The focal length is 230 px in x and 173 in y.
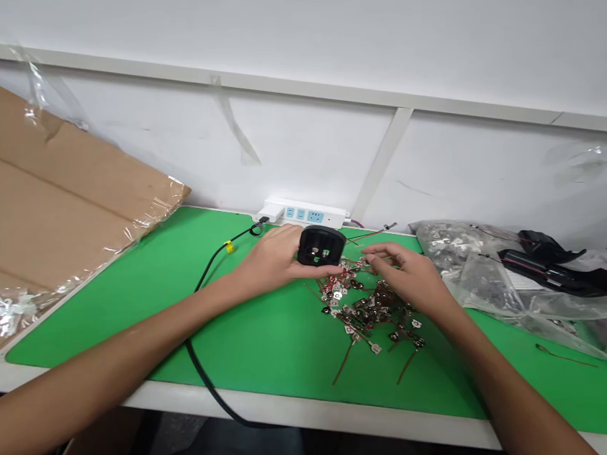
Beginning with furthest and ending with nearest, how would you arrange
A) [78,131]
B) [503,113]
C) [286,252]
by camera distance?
[78,131]
[503,113]
[286,252]

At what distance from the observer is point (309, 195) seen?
0.501m

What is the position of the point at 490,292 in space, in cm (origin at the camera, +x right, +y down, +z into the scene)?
(29.6, 13.6, 36.3)

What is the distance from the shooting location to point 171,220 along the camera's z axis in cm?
47.1

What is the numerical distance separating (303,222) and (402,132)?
0.959 ft

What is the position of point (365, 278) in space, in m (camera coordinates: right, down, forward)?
(0.109, 0.116, 0.401)

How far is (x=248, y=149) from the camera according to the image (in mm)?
423

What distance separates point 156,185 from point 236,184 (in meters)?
0.151

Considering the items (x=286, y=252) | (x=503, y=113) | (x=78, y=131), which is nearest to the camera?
(x=286, y=252)

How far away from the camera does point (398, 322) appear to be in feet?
1.123

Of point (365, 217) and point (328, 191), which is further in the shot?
point (365, 217)

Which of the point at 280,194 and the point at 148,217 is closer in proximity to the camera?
the point at 148,217

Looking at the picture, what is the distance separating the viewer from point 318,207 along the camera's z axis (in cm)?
48.4

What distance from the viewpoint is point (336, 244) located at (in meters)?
0.271

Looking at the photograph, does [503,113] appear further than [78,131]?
No

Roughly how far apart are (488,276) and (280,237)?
35.7 centimetres

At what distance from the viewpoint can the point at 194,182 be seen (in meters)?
0.512

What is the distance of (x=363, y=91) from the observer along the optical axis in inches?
12.22

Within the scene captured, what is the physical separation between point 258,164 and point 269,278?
11.86 inches

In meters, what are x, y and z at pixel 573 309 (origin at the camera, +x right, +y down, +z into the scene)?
(0.377, 0.152, 0.318)

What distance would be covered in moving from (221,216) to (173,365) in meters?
0.335

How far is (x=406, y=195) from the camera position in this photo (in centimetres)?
48.7

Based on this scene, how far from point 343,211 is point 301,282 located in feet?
0.704
